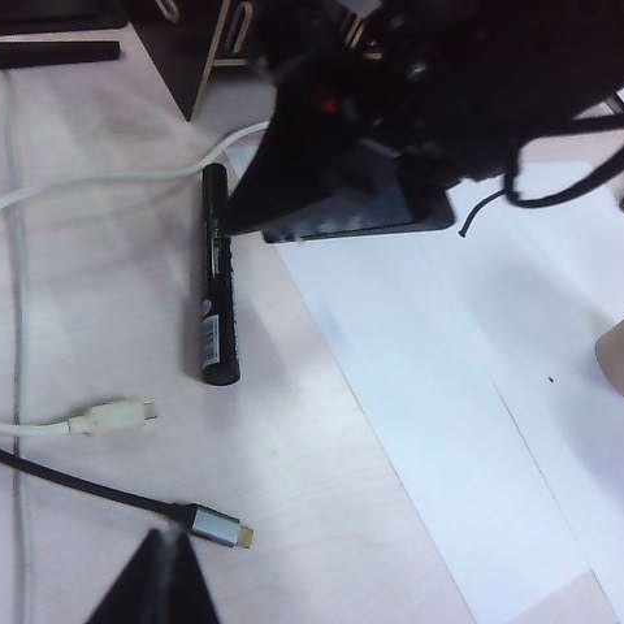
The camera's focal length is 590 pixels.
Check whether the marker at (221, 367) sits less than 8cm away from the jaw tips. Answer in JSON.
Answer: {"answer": false}
